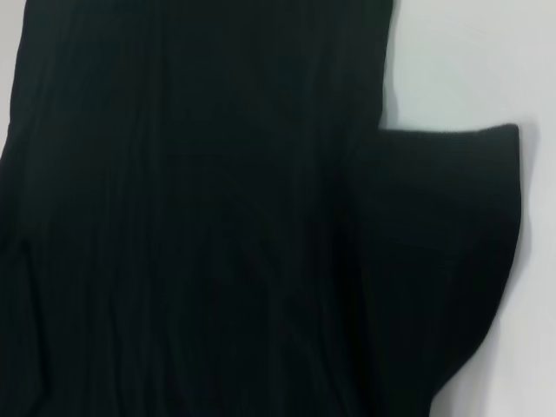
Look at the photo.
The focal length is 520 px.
1. Estimate how far from the lens the point at 479,360 is. (Unit: m) Number only.
0.233
2. Estimate how far from the lens the point at 244,41 is. (Unit: m) Number only.
0.400
3. Estimate how far from the lens the point at 520,109 is. (Unit: m) Number only.
0.253
4. Estimate how far from the lens the point at 198,206 is. (Unit: m) Number only.
0.381
